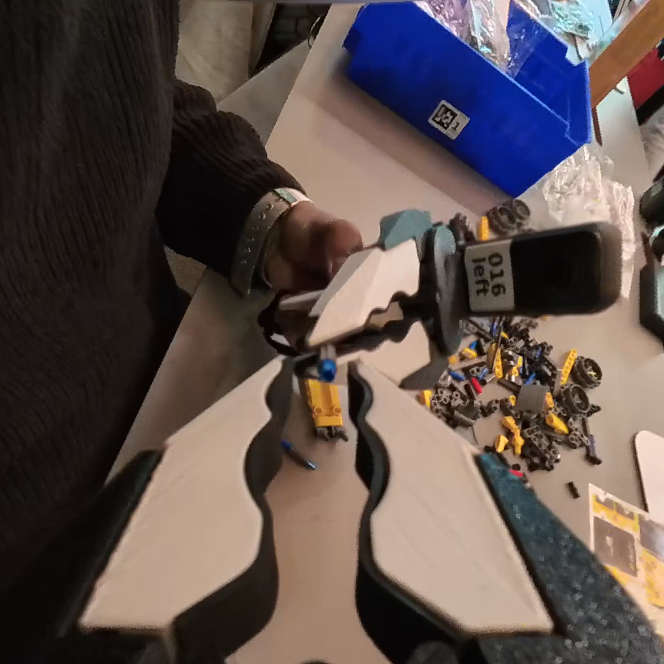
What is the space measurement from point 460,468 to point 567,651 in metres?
0.04

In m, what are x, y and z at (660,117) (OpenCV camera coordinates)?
(1.637, -1.026, 2.517)

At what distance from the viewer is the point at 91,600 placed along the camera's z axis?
0.196 ft

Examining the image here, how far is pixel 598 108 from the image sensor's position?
3.604 ft

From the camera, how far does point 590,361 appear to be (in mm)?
518

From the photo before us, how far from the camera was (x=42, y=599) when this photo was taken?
0.06 meters

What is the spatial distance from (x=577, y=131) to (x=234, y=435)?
2.151 feet

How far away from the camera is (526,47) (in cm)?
69.1

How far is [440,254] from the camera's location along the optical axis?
0.849 feet

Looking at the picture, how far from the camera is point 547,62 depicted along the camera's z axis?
70.8 centimetres

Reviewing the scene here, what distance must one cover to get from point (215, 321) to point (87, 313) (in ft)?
0.39

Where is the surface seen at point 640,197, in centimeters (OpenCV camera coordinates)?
(55.7, -22.9, 88.7)

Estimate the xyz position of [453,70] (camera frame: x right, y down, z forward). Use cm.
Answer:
(13.1, -27.5, 55.5)

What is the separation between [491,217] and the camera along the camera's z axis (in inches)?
22.89

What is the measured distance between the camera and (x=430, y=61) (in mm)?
555
